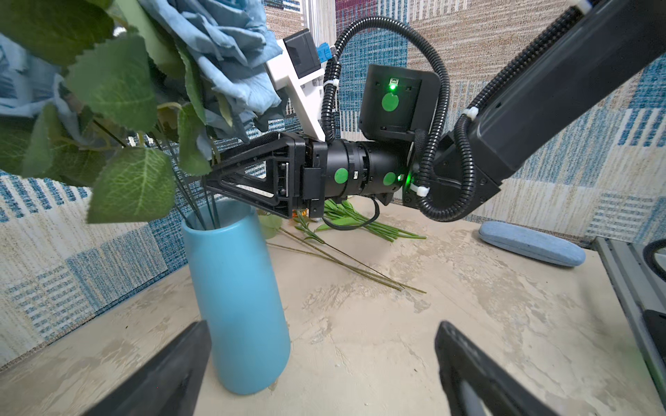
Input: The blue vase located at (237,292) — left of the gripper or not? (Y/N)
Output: Y
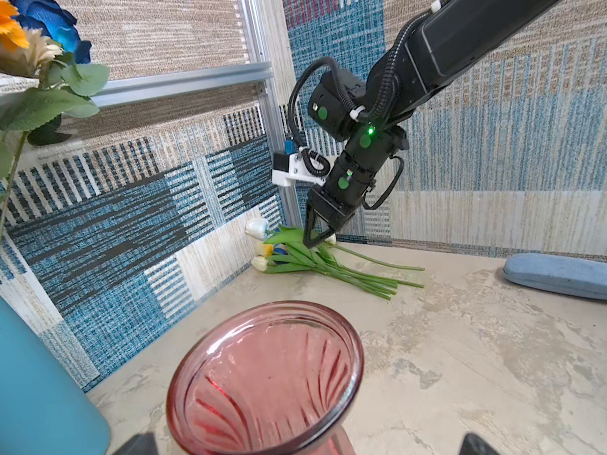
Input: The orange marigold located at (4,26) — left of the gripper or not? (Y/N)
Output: Y
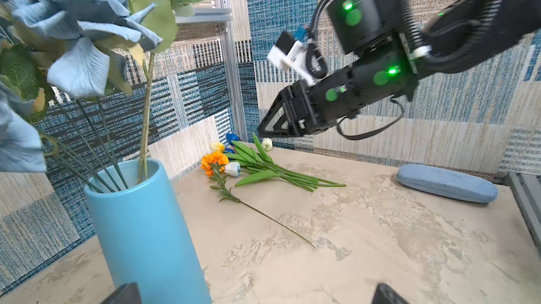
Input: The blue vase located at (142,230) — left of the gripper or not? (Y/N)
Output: Y
